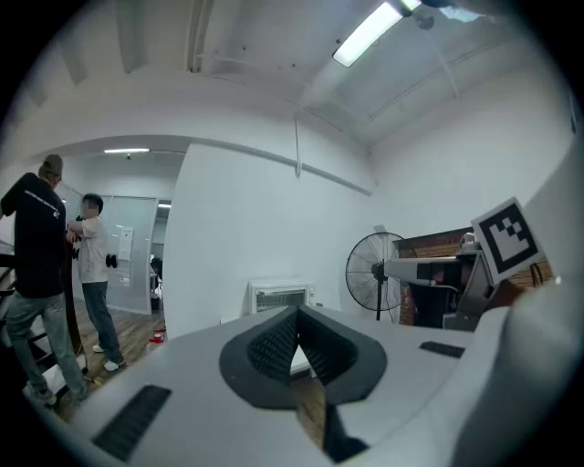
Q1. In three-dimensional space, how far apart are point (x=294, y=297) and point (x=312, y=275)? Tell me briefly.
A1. Around 0.28 meters.

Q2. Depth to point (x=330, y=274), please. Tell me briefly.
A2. Close to 1.31 meters.

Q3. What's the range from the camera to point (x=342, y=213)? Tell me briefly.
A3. Estimated at 1.51 meters.

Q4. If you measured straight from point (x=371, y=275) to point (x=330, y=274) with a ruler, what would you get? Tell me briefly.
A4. Roughly 0.46 meters in a straight line.

